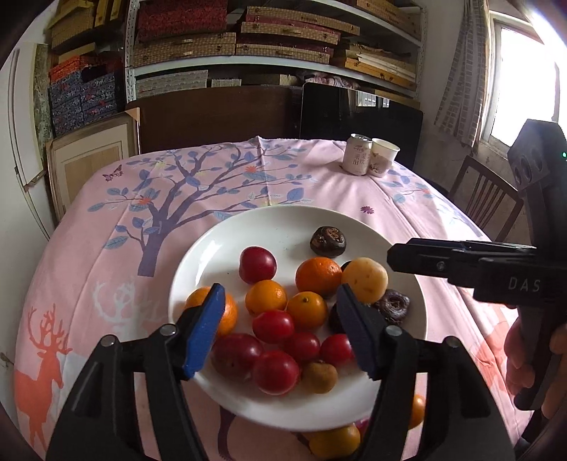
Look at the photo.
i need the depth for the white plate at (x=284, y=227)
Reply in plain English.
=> That's 0.285 metres.
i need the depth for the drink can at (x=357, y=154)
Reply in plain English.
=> That's 0.460 metres.
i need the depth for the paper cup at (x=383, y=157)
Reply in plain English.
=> That's 0.461 metres.
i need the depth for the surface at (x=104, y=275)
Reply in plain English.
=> That's 0.206 metres.
